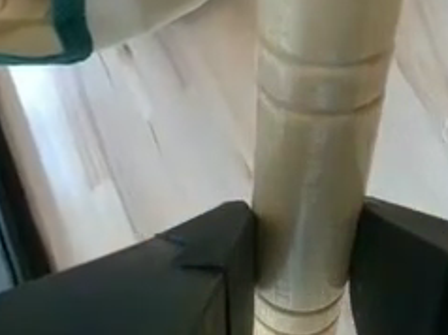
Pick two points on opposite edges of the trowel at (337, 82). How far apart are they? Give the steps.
True span ≈ 1.7 cm
Edge pixels: (258, 75), (384, 87)
Span in the image = √((384 − 258)² + (87 − 75)²) = 127 px
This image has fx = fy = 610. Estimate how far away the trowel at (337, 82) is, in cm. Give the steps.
Depth = focal length × true span / span in the image = 610 × 1.7 / 127 = 8.2 cm
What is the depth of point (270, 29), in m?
0.08
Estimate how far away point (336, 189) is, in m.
0.09
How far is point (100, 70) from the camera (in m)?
0.33
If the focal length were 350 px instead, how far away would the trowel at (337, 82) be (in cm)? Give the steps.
Depth = focal length × true span / span in the image = 350 × 1.7 / 127 = 4.7 cm
